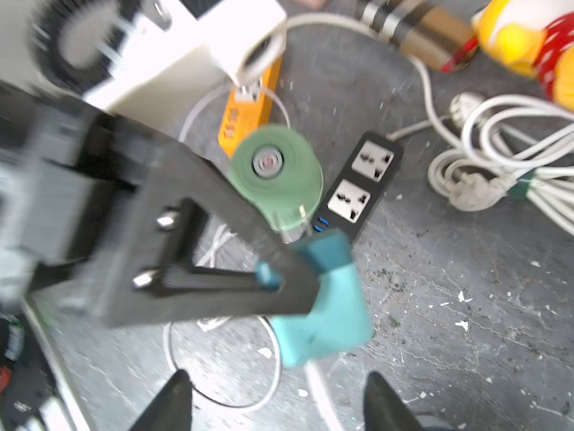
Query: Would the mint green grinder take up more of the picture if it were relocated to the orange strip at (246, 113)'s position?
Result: no
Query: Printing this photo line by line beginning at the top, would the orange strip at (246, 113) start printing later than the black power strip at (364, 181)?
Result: no
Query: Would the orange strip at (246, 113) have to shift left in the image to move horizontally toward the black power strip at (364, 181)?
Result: no
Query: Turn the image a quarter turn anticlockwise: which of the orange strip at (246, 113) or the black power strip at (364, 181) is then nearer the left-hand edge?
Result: the orange strip
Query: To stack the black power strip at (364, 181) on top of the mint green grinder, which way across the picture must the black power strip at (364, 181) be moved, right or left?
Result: left
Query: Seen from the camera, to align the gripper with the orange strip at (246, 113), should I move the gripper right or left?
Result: left
